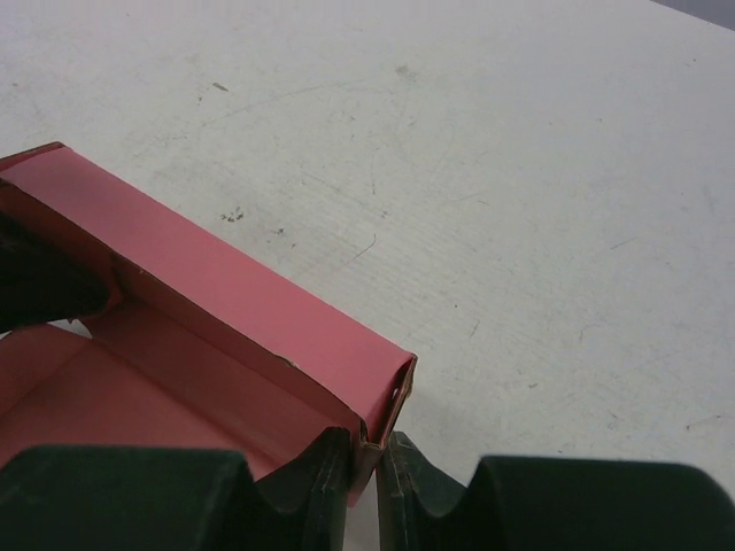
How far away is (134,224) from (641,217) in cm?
26.0

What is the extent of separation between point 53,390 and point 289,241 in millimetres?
118

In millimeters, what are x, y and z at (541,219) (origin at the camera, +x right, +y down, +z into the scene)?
(98, -30, 251)

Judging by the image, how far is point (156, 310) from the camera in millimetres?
193

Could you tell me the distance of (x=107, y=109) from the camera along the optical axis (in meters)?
0.275

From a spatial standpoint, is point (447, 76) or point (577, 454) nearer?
point (577, 454)

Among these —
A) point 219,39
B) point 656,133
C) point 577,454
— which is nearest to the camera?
point 577,454

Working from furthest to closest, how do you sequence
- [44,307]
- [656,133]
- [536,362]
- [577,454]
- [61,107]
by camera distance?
[656,133], [61,107], [536,362], [577,454], [44,307]

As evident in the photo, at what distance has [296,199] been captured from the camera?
24.7cm

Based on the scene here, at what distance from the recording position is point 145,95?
0.934ft

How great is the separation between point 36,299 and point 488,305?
0.185 meters

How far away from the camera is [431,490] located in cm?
7.8

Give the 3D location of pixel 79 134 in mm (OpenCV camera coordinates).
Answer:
(-167, -81, 262)

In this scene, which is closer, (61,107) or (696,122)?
(61,107)

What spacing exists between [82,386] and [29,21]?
29.7cm

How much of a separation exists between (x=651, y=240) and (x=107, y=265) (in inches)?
10.58

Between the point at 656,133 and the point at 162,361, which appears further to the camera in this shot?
the point at 656,133

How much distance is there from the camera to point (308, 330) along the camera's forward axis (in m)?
0.115

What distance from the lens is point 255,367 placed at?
0.594 ft

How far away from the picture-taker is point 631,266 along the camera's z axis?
0.778 ft

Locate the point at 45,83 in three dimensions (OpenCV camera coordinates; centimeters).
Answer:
(-20.4, -12.2, 28.5)

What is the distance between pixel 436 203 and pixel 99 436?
0.191 metres

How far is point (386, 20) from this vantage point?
0.355m
